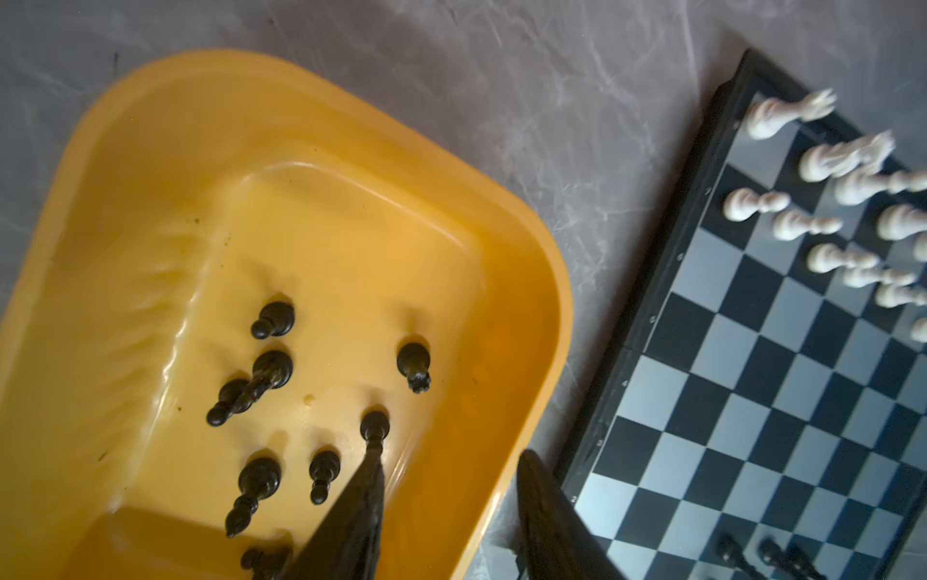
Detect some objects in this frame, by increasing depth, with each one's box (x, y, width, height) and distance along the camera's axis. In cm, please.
black chess piece: [206, 379, 43, 48]; 14.6 cm
black chess piece: [251, 302, 44, 38]; 15.6 cm
yellow plastic tray: [0, 51, 572, 529]; 15.7 cm
black chess piece: [225, 457, 56, 81]; 16.5 cm
white chess piece: [744, 88, 93, 52]; 16.8 cm
black chess piece: [309, 450, 31, 55]; 17.3 cm
white chess piece: [723, 188, 68, 34]; 17.3 cm
black chess piece: [397, 343, 34, 51]; 17.4 cm
white chess piece: [772, 210, 71, 31]; 18.2 cm
black and white chessboard: [560, 51, 367, 529]; 20.3 cm
black chess piece: [716, 534, 49, 46]; 21.4 cm

